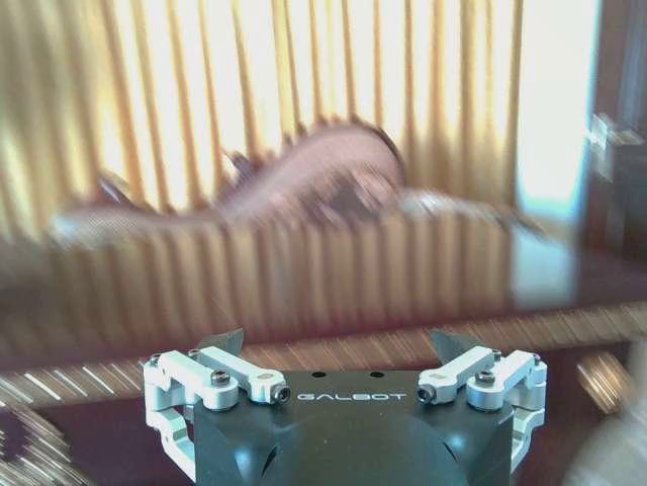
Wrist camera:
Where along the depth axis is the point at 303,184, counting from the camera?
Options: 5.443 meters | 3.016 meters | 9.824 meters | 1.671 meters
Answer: 1.671 meters
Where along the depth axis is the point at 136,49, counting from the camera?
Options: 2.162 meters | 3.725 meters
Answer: 2.162 meters
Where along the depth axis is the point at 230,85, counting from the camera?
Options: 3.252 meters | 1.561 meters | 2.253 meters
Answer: 2.253 meters
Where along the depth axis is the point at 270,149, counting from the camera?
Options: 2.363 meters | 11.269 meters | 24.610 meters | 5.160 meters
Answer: 2.363 meters
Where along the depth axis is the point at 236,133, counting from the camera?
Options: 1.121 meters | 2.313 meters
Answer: 2.313 meters
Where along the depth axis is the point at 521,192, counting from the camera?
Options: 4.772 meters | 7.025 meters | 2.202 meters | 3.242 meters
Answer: 2.202 meters
